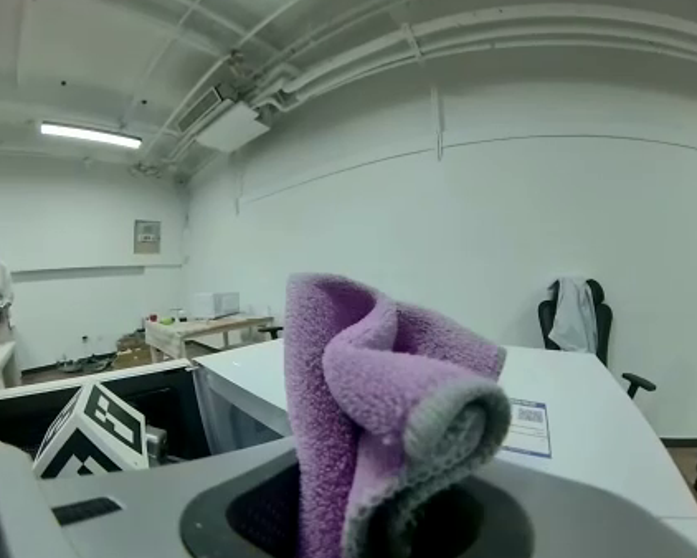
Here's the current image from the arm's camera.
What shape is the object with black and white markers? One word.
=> cube
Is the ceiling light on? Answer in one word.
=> yes
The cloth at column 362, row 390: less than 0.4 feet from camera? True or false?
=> True
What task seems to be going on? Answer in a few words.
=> picking up a cloth
